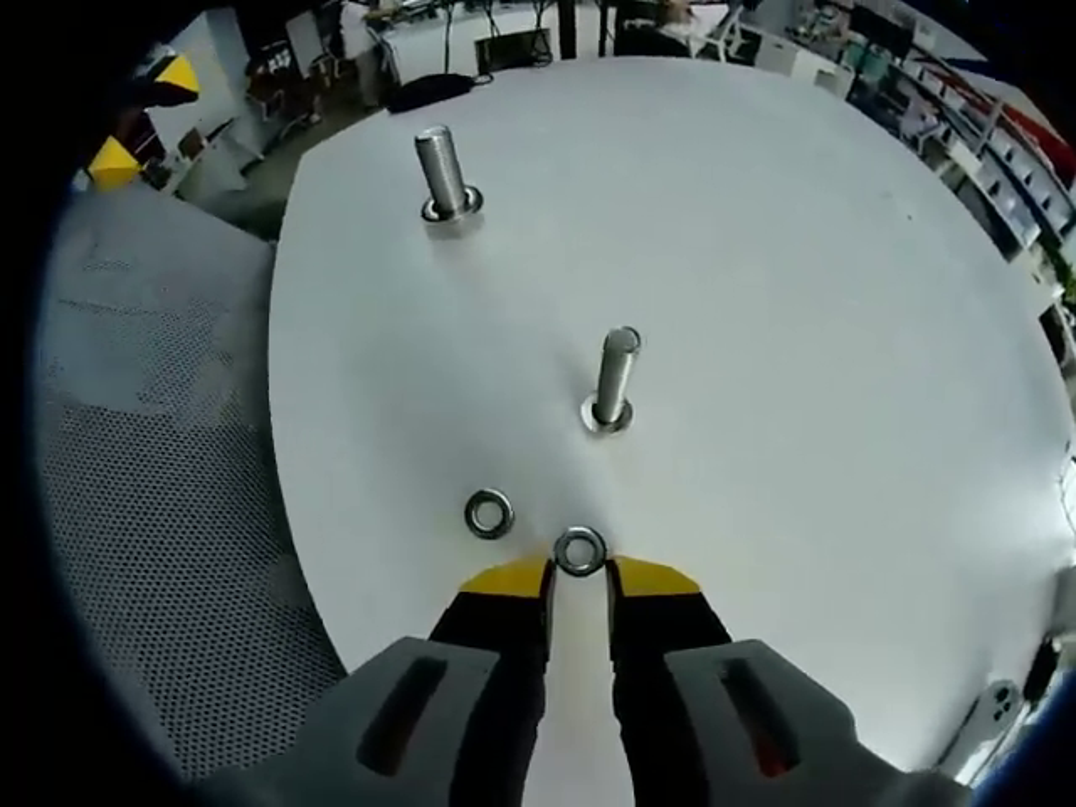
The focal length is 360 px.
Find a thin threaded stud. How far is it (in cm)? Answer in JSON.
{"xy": [612, 380], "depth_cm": 10.2}
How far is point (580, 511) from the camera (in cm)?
13.0
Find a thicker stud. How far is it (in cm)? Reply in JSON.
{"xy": [443, 174], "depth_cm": 15.0}
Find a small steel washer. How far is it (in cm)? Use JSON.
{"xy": [580, 550], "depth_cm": 12.4}
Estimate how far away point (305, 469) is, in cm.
13.7
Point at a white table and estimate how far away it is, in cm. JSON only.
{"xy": [807, 338], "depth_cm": 15.6}
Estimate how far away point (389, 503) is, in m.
0.132
